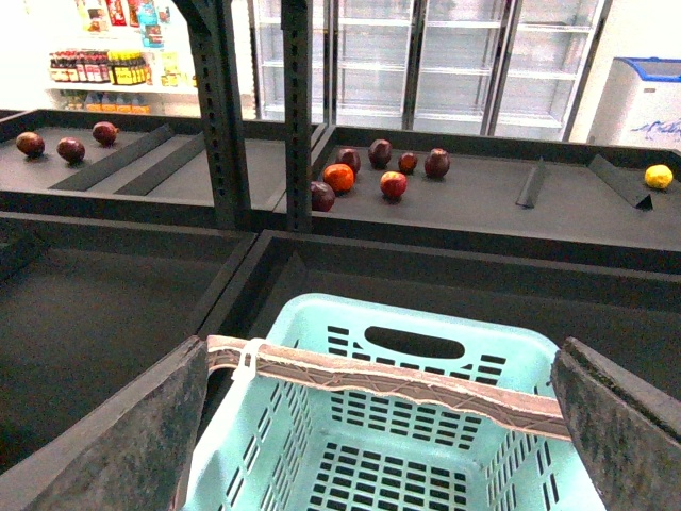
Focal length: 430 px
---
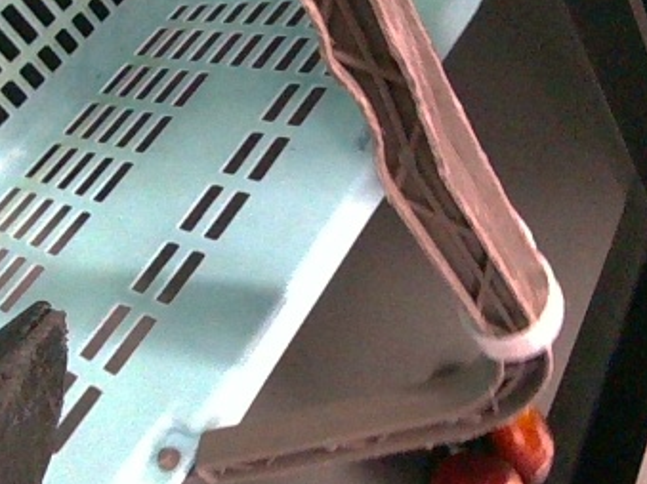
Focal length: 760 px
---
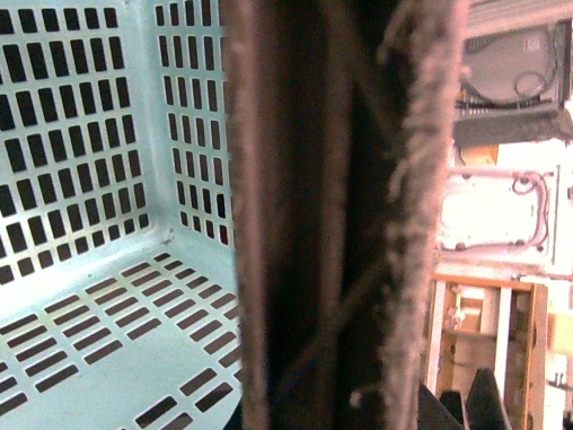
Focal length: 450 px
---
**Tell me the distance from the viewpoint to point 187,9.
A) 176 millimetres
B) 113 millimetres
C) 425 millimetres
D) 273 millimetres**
D

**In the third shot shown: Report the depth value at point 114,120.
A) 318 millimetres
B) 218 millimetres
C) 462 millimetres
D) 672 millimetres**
A

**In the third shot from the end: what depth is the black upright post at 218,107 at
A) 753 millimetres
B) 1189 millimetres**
A

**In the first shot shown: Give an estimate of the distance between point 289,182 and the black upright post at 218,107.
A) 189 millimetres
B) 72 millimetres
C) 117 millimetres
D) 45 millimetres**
A

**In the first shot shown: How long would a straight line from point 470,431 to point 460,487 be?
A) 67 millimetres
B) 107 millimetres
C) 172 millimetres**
A

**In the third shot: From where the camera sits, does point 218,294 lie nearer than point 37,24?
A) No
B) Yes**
A

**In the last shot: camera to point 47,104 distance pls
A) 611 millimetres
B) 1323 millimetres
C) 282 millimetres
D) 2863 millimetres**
C

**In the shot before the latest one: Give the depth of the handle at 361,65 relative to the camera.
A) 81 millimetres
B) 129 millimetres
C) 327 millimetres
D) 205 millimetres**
B

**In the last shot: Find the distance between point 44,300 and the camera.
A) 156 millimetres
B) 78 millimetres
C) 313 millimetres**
C

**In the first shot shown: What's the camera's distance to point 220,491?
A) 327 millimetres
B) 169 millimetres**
A

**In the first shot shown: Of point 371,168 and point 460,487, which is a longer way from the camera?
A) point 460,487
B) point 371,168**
B

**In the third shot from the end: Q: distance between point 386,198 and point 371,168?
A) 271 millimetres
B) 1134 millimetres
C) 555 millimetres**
A

